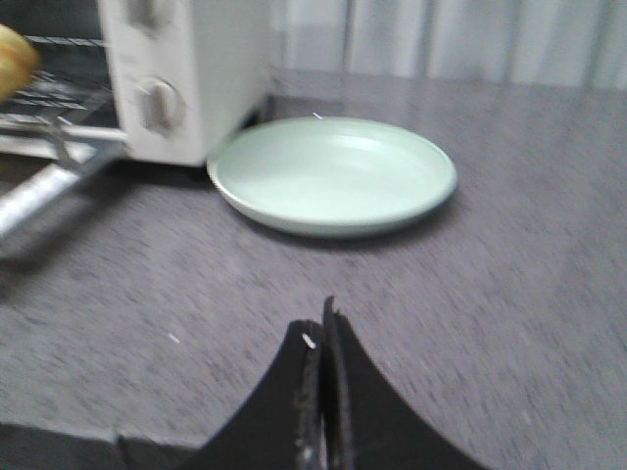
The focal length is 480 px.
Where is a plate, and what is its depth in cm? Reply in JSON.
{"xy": [312, 176], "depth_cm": 42.2}
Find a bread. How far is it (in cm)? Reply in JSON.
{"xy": [18, 56], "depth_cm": 37.3}
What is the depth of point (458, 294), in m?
0.298
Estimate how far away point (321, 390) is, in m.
0.099
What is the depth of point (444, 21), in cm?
67.2
